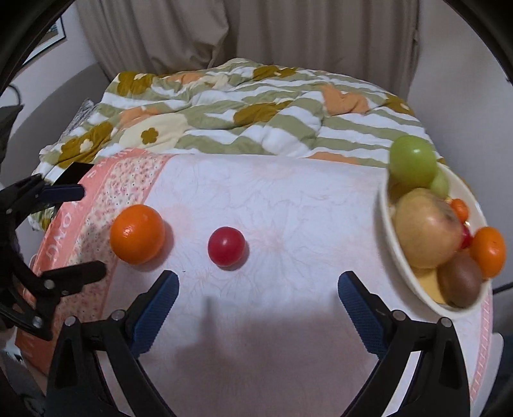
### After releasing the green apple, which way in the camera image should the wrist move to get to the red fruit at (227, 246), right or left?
left

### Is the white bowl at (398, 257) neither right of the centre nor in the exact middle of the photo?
no

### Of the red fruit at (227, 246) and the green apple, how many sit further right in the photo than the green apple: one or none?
none

